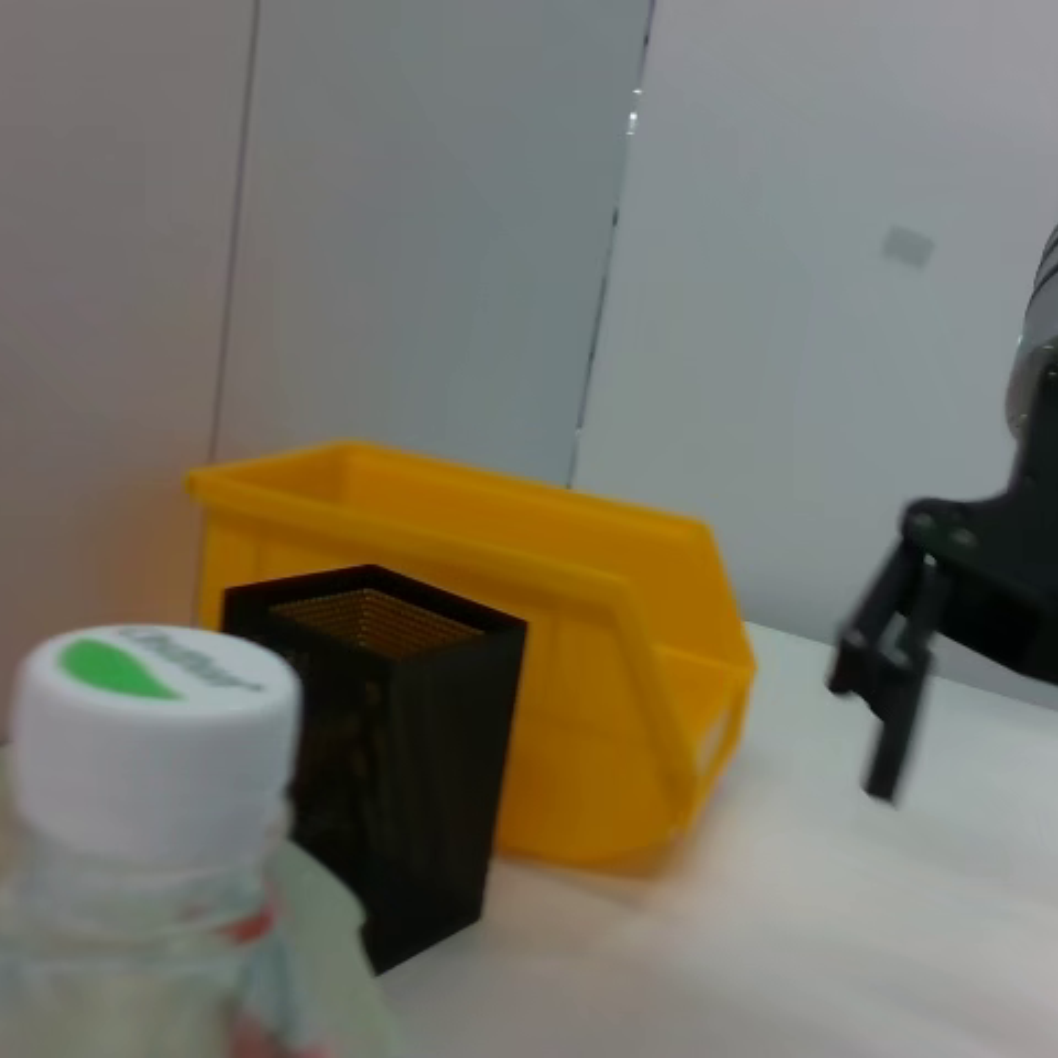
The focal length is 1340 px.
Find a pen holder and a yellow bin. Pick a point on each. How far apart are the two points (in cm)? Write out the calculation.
Pen holder: pixel (378, 752), depth: about 39.5 cm
Yellow bin: pixel (501, 598), depth: about 49.3 cm
Offset across the image: about 5.3 cm
Depth offset = 49.3 - 39.5 = 9.8 cm
Total distance = sqrt(offset across the image^2 + depth offset^2) = sqrt(5.3^2 + 9.8^2) = 11.1 cm
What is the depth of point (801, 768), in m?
0.669
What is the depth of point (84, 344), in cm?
52.8
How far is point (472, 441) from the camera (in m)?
0.845
